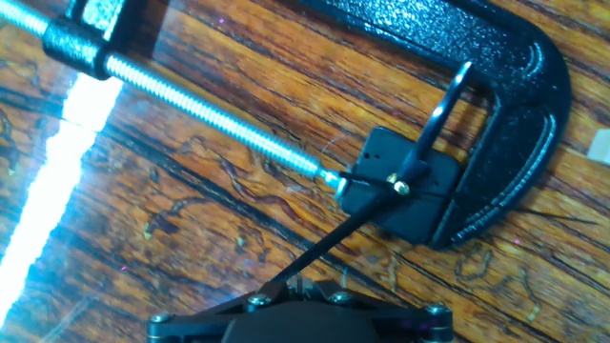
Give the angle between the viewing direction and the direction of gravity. approximately 10 degrees
